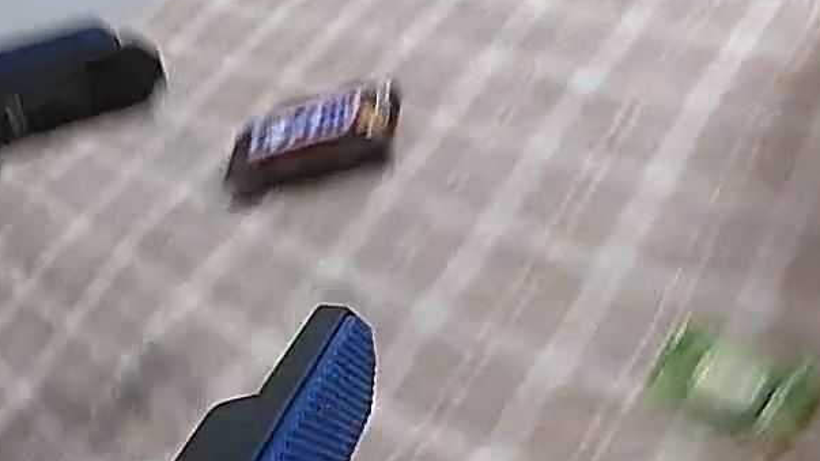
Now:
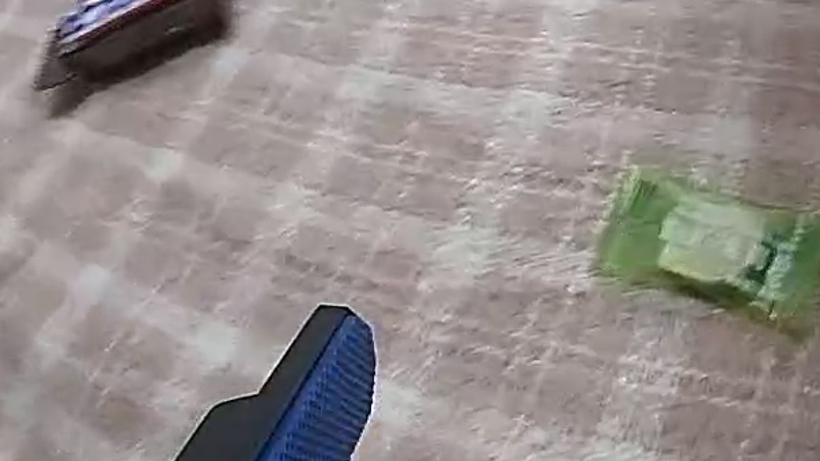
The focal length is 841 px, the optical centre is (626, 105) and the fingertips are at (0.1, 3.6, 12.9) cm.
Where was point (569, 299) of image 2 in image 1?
[624, 409]
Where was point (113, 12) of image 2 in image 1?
[293, 141]
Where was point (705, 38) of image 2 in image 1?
[754, 222]
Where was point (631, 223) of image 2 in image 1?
[677, 356]
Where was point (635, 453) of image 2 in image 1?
out of view
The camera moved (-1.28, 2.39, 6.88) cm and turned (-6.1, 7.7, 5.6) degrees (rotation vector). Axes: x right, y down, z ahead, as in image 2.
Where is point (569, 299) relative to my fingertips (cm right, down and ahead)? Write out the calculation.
In image 1: (624, 409)
Lens distortion: too large to triangulate
Depth ~ 16.7 cm
Right of the camera ~ -1.2 cm
Down from the camera ~ 4.0 cm
From the fingertips = (right, down, depth) - fingertips = (-1.2, 4.0, 16.7) - (0.1, 3.6, 12.9) = (-1.3, 0.4, 3.8) cm
Between the fingers? no
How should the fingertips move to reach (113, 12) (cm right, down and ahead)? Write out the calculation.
In image 1: (293, 141)
Lens distortion: too large to triangulate
Depth ~ 22.7 cm
Right of the camera ~ -16.1 cm
Down from the camera ~ -2.9 cm
From the fingertips = (right, down, depth) - fingertips = (-16.1, -2.9, 22.7) - (0.1, 3.6, 12.9) = (-16.2, -6.5, 9.8) cm
Between the fingers? no
